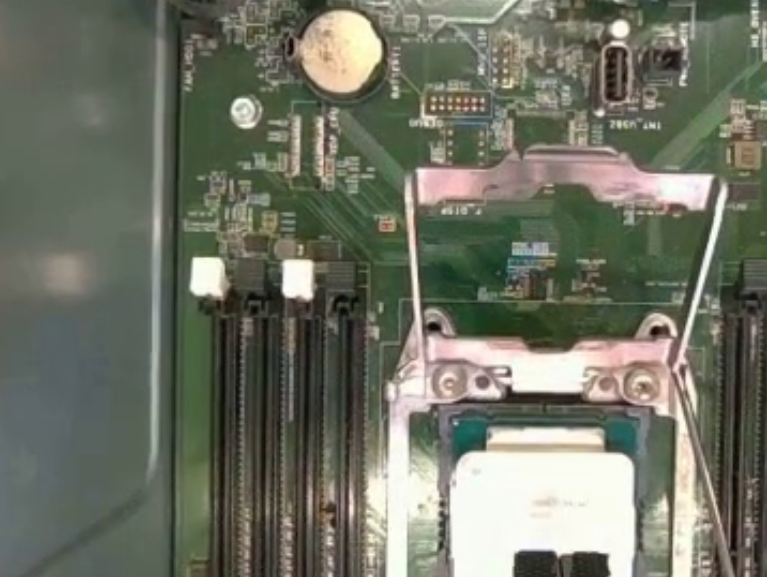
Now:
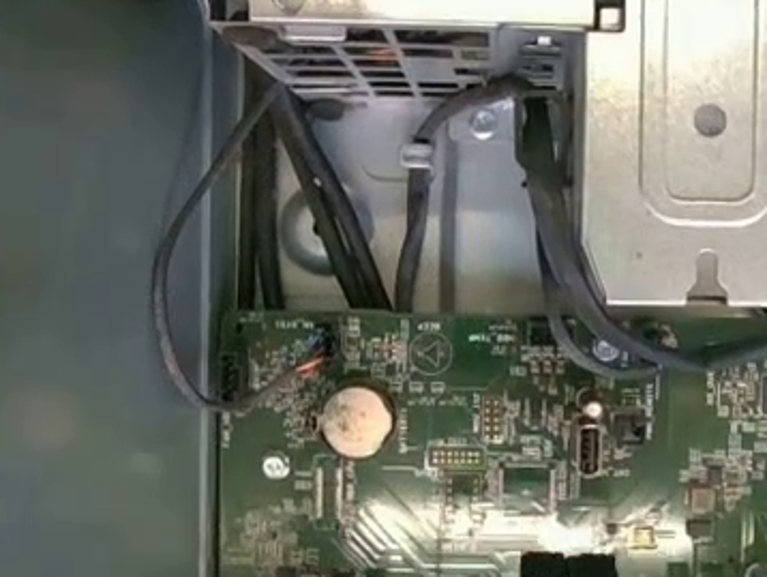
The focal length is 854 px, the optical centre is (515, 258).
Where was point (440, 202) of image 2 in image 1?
out of view
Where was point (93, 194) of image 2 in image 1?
out of view
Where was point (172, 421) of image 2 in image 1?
[118, 1]
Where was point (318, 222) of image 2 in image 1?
out of view
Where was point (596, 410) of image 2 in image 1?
[623, 34]
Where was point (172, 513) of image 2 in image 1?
[116, 115]
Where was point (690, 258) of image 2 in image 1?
out of view
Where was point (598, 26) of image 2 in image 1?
out of view
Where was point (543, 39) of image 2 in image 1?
out of view
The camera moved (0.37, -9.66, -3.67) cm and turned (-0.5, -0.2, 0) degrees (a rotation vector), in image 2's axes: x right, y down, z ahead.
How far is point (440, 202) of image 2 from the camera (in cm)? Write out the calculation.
In image 1: out of view, so can't triangulate
Depth by eye ≈ 25.9 cm
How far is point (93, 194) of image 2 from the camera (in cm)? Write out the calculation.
In image 1: out of view, so can't triangulate
Depth by eye ≈ 16.9 cm
